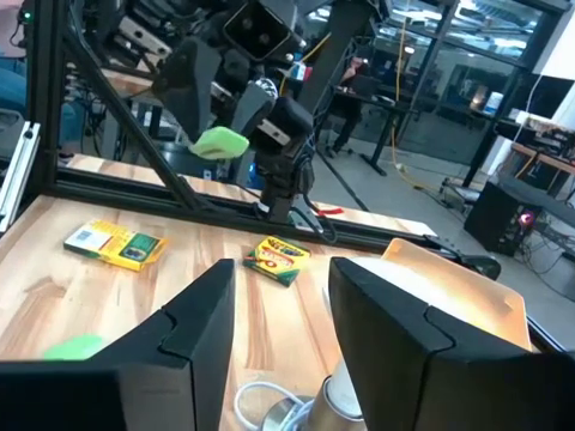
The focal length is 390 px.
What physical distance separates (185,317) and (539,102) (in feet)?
14.996

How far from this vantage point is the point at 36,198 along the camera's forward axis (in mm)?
523

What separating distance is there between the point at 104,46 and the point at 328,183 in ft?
11.323

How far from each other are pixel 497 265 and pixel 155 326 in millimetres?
795

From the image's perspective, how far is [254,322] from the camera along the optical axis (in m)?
0.441

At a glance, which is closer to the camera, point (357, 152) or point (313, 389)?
point (313, 389)

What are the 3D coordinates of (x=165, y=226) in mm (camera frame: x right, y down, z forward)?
(-180, 17, 564)

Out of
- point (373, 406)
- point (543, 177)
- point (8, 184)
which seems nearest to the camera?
point (373, 406)

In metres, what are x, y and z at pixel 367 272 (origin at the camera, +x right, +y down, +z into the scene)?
(0.019, 0.014, 0.097)

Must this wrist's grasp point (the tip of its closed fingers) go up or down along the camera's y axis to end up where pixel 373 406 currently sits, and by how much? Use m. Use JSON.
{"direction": "down", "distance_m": 0.022}

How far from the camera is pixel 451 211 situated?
4.011 metres

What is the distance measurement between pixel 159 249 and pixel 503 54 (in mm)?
5233

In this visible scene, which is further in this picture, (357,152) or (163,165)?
(357,152)

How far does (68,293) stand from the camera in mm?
387

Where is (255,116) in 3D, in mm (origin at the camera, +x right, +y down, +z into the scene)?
(-27, -81, 318)

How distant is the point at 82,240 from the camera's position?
0.458m

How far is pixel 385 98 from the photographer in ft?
15.308

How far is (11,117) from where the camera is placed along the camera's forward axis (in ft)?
5.718

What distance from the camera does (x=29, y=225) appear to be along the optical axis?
0.464 m

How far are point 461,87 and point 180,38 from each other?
201.81 inches

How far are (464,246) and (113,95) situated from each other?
3.248 metres

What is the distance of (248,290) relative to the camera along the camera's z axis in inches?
19.40

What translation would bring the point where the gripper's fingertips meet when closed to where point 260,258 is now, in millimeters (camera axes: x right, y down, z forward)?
(-40, 42, 442)

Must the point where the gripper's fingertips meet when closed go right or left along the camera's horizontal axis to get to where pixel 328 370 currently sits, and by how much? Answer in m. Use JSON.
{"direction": "right", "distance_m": 0.041}

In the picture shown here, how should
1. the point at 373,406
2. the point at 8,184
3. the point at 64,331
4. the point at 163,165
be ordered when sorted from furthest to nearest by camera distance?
the point at 163,165, the point at 8,184, the point at 64,331, the point at 373,406

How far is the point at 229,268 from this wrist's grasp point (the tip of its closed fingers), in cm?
2.0

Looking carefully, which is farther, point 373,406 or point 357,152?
point 357,152
